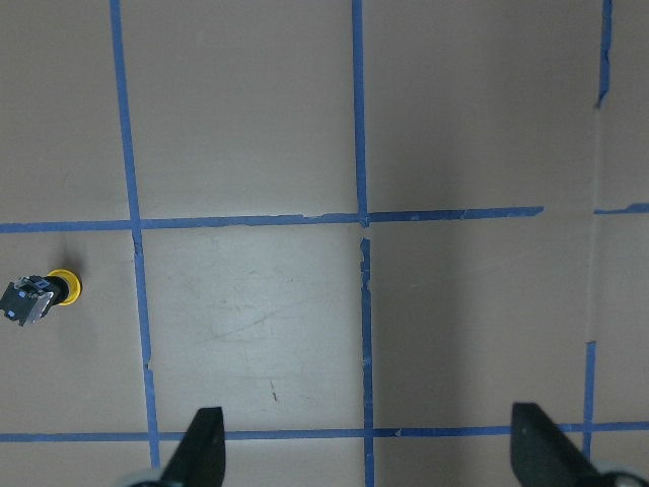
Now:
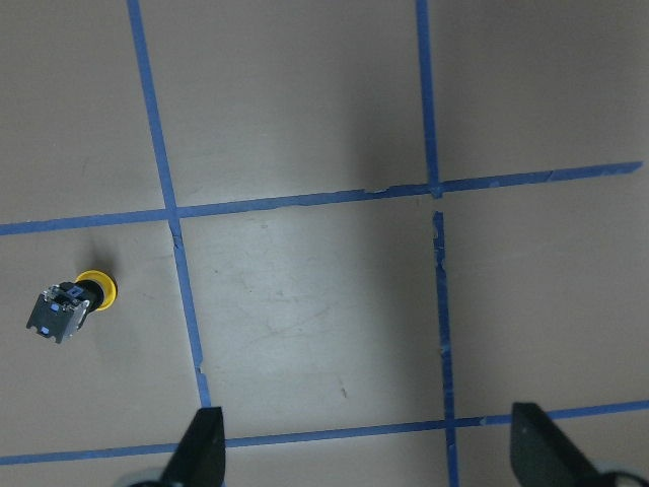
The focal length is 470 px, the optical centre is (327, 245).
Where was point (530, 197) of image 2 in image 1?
[445, 232]
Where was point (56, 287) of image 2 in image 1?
[25, 278]
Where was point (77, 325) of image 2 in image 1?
[40, 313]
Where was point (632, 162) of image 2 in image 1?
[534, 207]
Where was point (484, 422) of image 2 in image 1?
[399, 434]
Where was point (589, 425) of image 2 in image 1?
[497, 444]
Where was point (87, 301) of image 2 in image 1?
[51, 293]
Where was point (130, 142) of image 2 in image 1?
[105, 161]
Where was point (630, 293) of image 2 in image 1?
[532, 324]
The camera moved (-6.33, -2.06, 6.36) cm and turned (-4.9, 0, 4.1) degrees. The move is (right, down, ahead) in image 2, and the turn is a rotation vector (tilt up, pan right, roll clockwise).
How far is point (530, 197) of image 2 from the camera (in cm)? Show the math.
In image 1: (445, 232)
Lens distortion: small
Corrected for the turn = (445, 232) rotated by (4.9, 0, -4.1) degrees = (443, 183)
Shift in x = 443 − 530 = -87 px
Pixels from centre = 443 − 327 = 116 px
Depth = (focal length × move right − pixels from centre × move ahead) ÷ shift = (470 × (-6.33) − 116 × 6.36) ÷ (-87) = (-2975.1 − 737.76) ÷ (-87) = -3712.86 ÷ (-87) = 42.7 cm
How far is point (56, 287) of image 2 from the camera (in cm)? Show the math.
In image 1: (25, 278)
Lens distortion: small
Corrected for the turn = (25, 278) rotated by (4.9, 0, -4.1) degrees = (28, 259)
Shift in x = 28 − 56 = -28 px
Pixels from centre = 28 − 327 = -299 px
Depth = (focal length × move right − pixels from centre × move ahead) ÷ shift = (470 × (-6.33) − (-299) × 6.36) ÷ (-28) = (-2975.1 − (-1901.64)) ÷ (-28) = -1073.46 ÷ (-28) = 38.3 cm
